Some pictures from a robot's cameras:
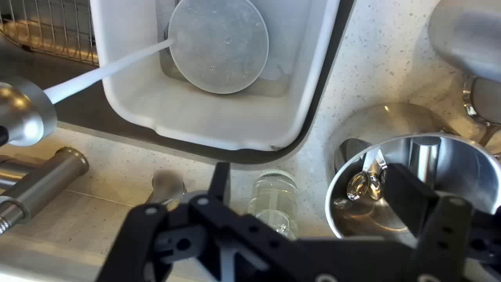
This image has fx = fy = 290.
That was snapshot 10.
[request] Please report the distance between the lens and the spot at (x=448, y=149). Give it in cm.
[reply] Roughly 34.0 cm from the viewpoint.
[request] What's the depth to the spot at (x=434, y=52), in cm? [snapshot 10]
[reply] About 31.5 cm.
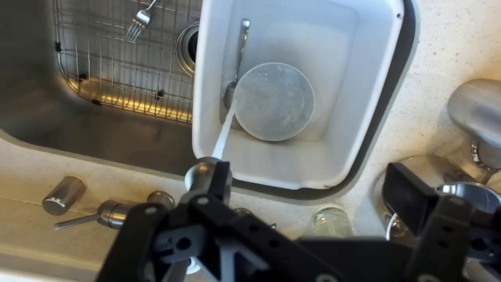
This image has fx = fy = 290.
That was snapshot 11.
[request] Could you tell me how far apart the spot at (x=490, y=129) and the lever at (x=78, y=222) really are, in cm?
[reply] Somewhere around 61.5 cm.
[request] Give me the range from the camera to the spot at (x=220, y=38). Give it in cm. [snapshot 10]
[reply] Roughly 49.1 cm.
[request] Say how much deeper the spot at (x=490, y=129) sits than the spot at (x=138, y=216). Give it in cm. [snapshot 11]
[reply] 27.7 cm.
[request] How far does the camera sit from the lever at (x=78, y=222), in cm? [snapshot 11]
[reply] Depth: 45.9 cm.
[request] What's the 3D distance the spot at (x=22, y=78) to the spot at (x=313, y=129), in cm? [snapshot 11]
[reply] That's roughly 64.0 cm.
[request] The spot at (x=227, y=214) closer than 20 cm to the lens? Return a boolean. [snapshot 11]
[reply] True
